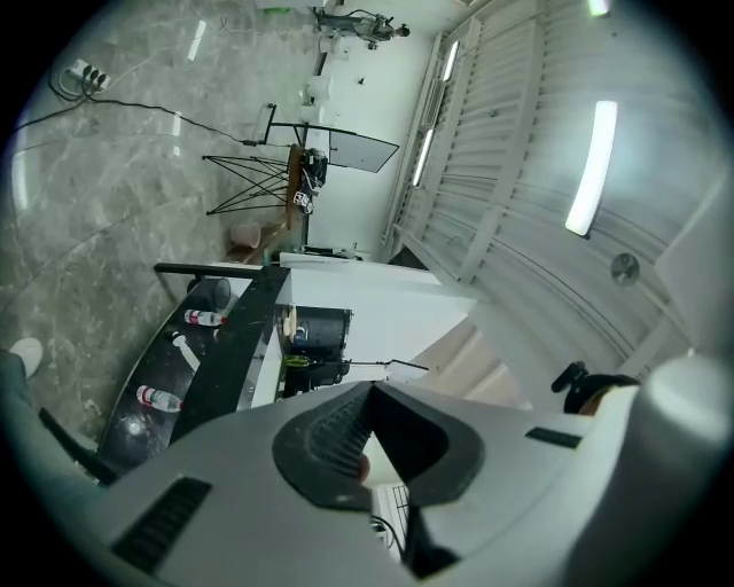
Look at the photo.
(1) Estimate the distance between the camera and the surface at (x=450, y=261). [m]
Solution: 2.70
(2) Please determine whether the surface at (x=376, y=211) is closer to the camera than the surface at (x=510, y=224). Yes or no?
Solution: no
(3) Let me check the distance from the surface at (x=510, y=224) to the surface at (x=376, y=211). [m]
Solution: 3.82
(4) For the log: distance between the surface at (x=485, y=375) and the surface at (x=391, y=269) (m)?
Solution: 5.53
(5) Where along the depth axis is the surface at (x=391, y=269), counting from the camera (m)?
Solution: 2.47
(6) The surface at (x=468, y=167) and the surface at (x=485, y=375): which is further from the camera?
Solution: surface at (x=485, y=375)
